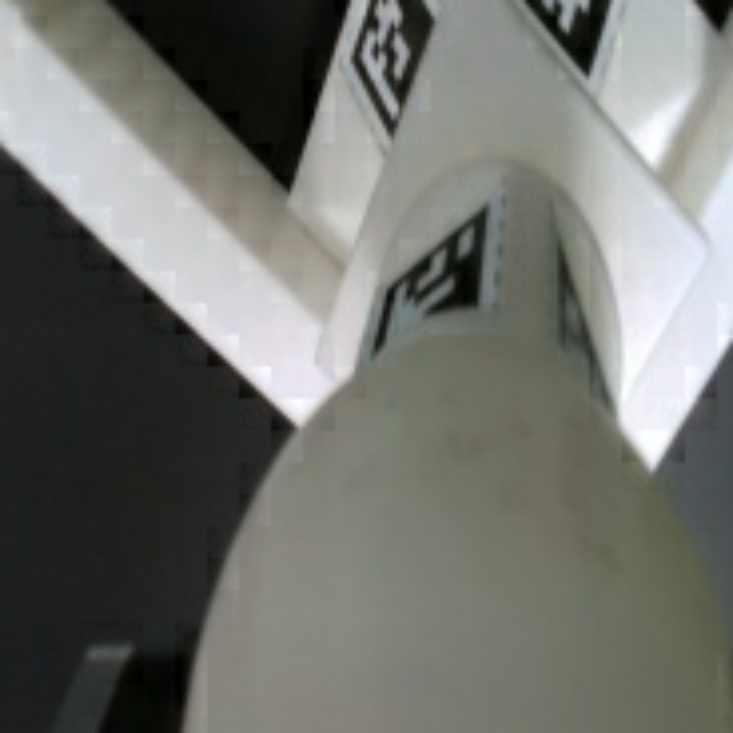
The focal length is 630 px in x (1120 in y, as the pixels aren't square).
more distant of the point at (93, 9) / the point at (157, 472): The point at (157, 472).
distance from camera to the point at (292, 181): 19.0 centimeters.
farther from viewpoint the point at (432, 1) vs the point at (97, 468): The point at (97, 468).
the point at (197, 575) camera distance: 23.9 centimeters.
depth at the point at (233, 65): 18.3 centimeters.
